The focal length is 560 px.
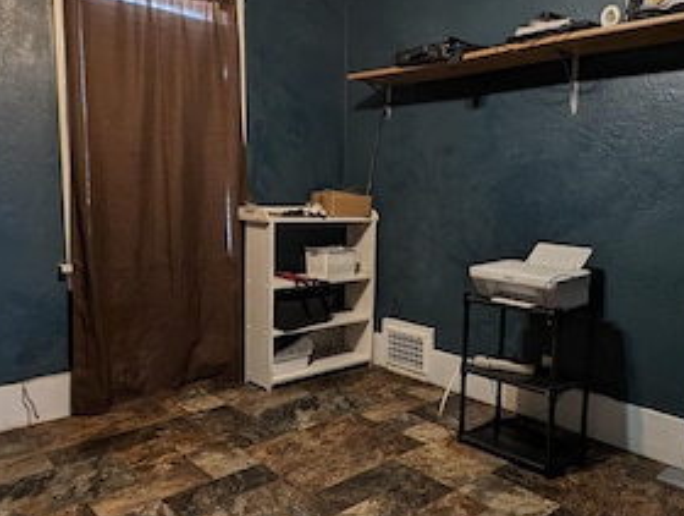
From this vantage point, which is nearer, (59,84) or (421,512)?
(421,512)

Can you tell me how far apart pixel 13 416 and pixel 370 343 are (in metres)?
1.89

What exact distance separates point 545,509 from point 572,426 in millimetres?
747

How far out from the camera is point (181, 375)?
10.2 ft

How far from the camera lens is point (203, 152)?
10.3 feet

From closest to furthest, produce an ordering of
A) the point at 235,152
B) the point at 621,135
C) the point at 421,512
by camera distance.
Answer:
1. the point at 421,512
2. the point at 621,135
3. the point at 235,152

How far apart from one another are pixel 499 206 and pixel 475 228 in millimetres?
194

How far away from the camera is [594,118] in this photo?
242 centimetres

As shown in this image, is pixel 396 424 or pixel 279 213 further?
pixel 279 213

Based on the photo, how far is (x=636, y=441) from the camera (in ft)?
7.53

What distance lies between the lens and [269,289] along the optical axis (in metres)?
3.11

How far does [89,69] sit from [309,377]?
1947 mm

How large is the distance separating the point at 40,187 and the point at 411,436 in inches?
81.0

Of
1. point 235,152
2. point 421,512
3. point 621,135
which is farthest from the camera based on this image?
point 235,152

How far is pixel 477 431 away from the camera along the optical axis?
8.29 ft

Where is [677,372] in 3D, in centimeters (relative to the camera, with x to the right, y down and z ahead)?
(142, 48, 217)

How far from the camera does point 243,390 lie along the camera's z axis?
10.4 feet

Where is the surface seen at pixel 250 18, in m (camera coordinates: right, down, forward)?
(-0.48, -1.37, 3.30)

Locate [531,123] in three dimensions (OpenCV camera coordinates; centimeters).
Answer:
(97, -67, 268)

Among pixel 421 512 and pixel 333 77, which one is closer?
pixel 421 512

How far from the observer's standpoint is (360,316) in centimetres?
354

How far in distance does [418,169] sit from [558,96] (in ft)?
3.10

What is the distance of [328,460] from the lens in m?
2.31
